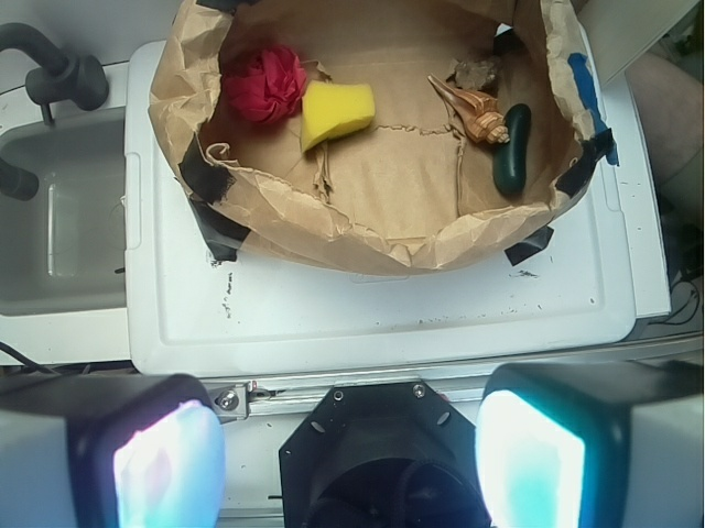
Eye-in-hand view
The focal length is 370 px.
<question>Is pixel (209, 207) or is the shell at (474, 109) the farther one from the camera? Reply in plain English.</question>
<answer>My answer is the shell at (474, 109).</answer>
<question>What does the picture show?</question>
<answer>A crumpled brown paper container holding several small objects sits on a white surface beside a grey sink, with gripper parts in the foreground.</answer>
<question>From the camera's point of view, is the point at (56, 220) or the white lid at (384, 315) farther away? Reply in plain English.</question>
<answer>The point at (56, 220) sits farther back.</answer>
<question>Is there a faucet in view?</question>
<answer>Yes, a dark grey one.</answer>
